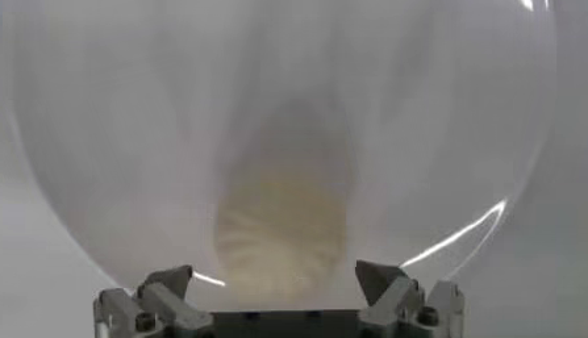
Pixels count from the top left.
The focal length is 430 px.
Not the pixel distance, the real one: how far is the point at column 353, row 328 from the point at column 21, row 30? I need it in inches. 8.9 in
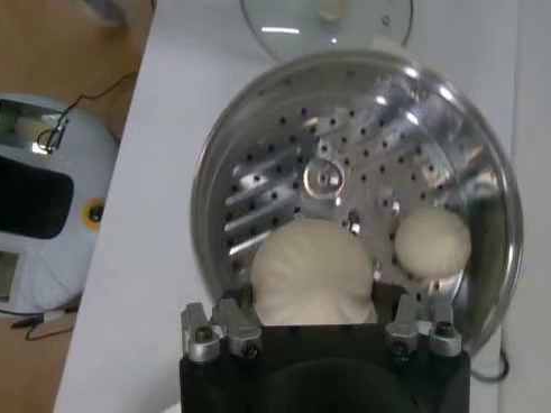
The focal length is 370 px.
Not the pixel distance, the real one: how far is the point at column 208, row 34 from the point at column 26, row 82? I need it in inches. 39.3 in
